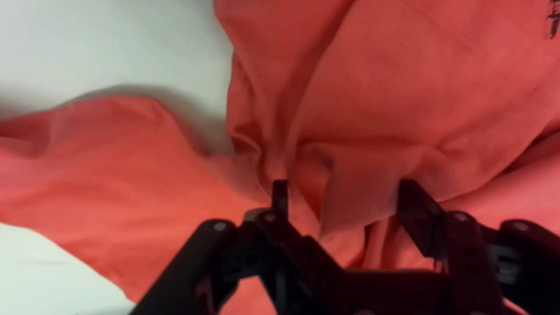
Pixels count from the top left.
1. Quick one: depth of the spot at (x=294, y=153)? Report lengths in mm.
~169 mm
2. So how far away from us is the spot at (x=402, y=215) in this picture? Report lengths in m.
~0.158 m
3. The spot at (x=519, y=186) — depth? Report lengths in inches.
~6.4 in
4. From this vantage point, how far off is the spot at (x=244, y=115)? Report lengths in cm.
~17.1 cm
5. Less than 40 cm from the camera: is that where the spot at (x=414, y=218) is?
yes
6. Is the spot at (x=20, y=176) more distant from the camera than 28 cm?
no
